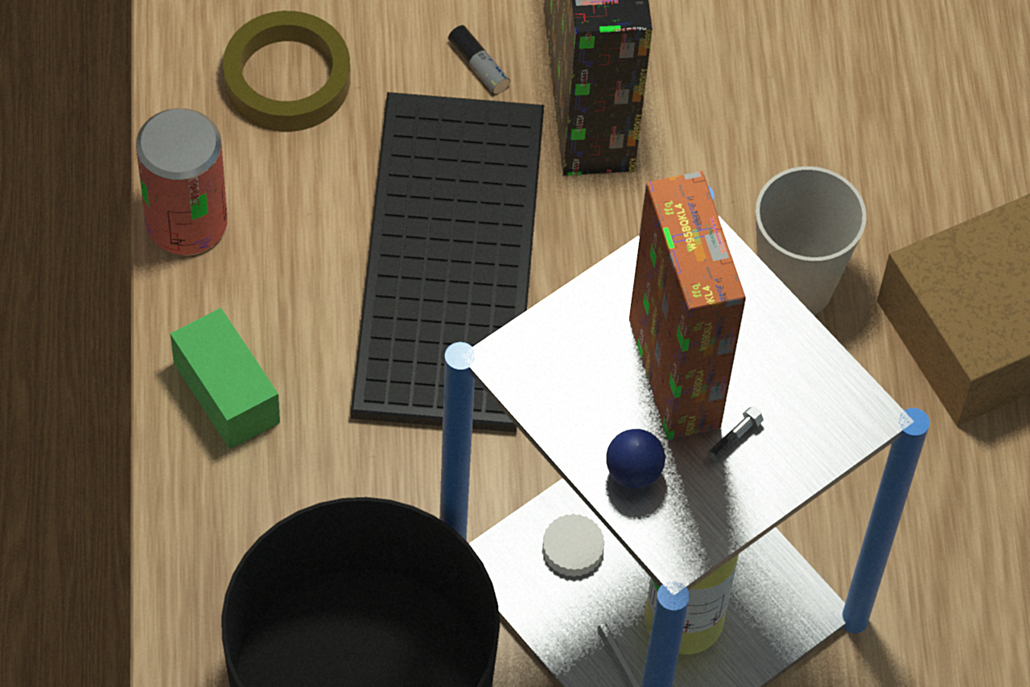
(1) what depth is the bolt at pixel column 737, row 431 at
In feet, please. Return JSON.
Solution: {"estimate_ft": 7.2}
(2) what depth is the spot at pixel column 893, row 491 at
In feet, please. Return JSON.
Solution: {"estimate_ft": 7.5}
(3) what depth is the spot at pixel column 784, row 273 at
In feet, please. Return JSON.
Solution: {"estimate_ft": 8.4}
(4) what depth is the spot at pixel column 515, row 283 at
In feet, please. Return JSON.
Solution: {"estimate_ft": 8.5}
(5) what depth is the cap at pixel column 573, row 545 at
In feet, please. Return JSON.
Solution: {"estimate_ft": 8.2}
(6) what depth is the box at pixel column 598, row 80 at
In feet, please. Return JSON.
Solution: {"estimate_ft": 8.4}
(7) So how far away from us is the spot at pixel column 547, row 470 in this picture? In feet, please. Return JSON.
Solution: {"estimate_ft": 8.3}
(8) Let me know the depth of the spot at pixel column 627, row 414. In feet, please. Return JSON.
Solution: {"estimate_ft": 7.2}
